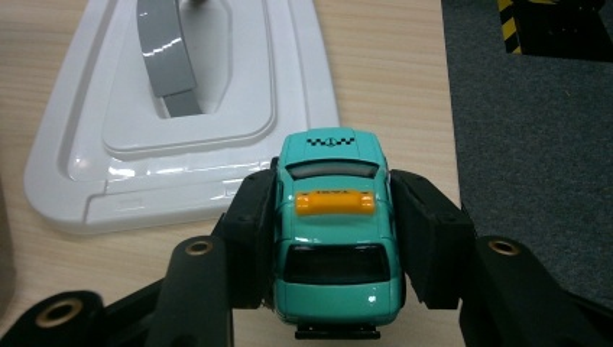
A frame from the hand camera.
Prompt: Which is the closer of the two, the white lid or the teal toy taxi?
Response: The teal toy taxi

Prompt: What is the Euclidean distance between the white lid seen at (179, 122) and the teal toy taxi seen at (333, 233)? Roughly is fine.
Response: Roughly 129 millimeters

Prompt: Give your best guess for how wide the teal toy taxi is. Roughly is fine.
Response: Roughly 33 millimeters

